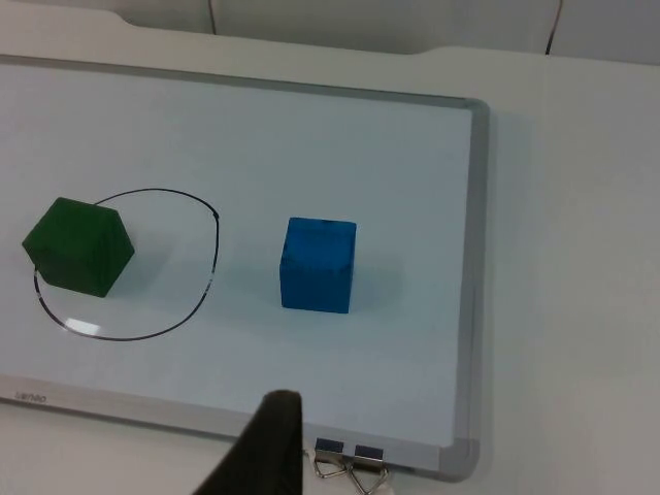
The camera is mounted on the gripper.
From the camera, how far is the green cube located at (78, 246)? Answer in mm.
That's 449 millimetres.
What depth would a depth sensor at the camera report for the point at (23, 85)? Answer in mm.
About 671 millimetres from the camera.
Given 180 millimetres, is the blue cube located at (318, 264) nearer the camera than that?
No
I'm wondering how far the point at (233, 202) is from the green cube located at (78, 246). Answer in mm.
I get 144 millimetres.
How much distance separates the camera from the point at (529, 137)? Answer in mm.
Around 613 millimetres.
How far back from the lens is the point at (314, 41)? Answer in mm.
Depth: 773 millimetres.
